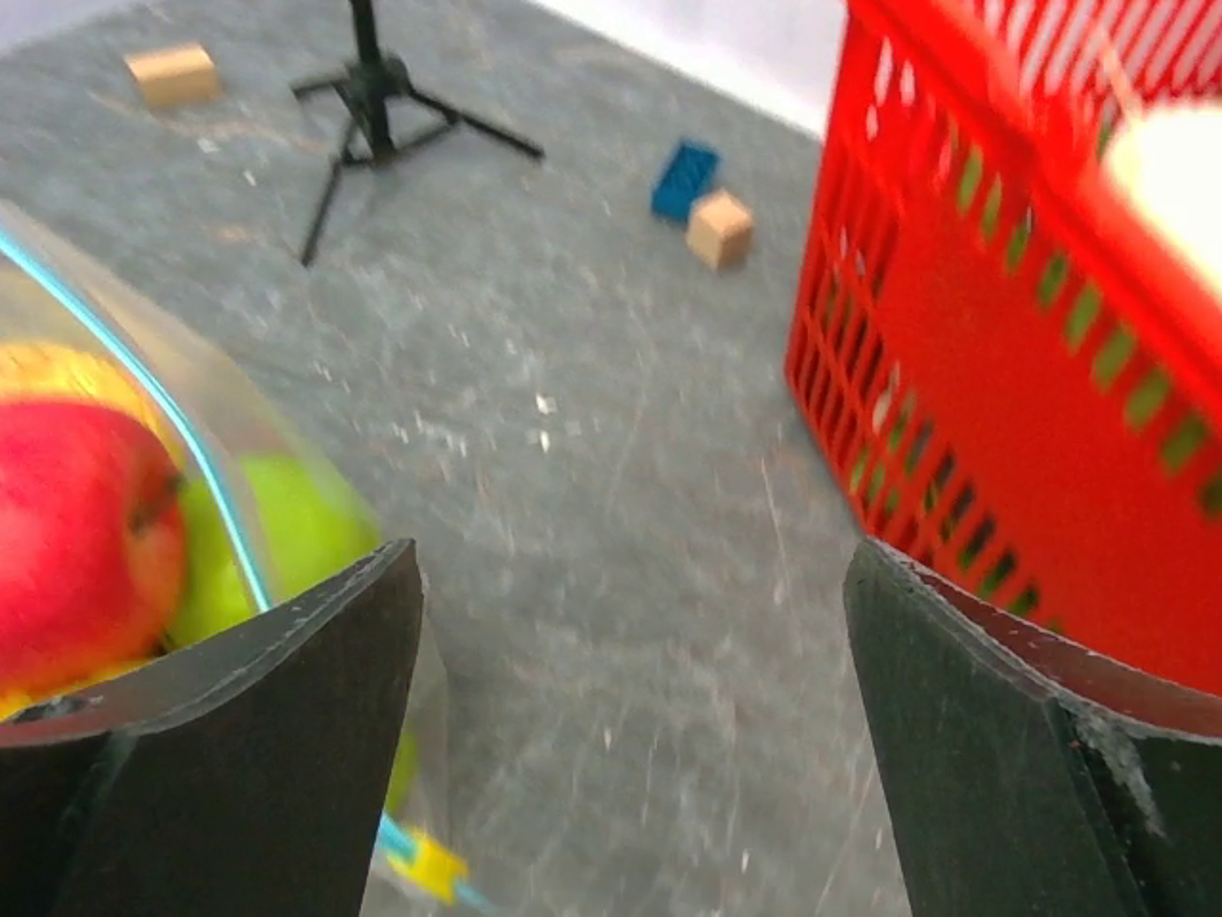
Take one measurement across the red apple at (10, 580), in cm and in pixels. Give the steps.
True span ≈ 6.6 cm
Edges: (10, 402), (10, 688)
Span in pixels = 688 − 402 = 286 px
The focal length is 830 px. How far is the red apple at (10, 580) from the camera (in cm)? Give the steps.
Distance from the camera = focal length × true span / span in pixels = 830 × 6.6 / 286 = 19.2 cm
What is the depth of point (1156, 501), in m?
0.23
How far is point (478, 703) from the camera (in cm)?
35.0
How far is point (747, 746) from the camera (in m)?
0.35
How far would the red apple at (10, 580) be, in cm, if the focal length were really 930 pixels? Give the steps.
Distance from the camera = focal length × true span / span in pixels = 930 × 6.6 / 286 = 21.5 cm
